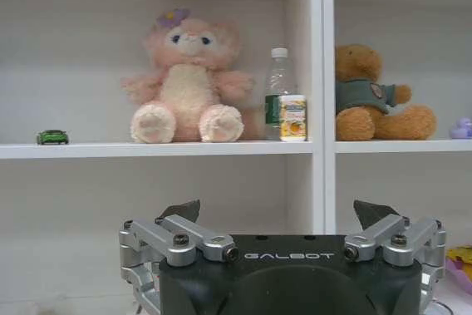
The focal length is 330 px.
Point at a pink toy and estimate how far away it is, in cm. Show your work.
Pixel: (187, 98)
Endpoints: (138, 76), (248, 75)
Span in the image = √((248 − 138)² + (76 − 75)²) = 110 px
Physical span ≈ 20.8 cm
Depth = focal length × physical span / span in the image = 330 × 20.8 / 110 = 62.4 cm
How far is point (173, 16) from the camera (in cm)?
65.1
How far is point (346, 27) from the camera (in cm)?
78.0
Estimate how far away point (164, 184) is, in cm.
73.5
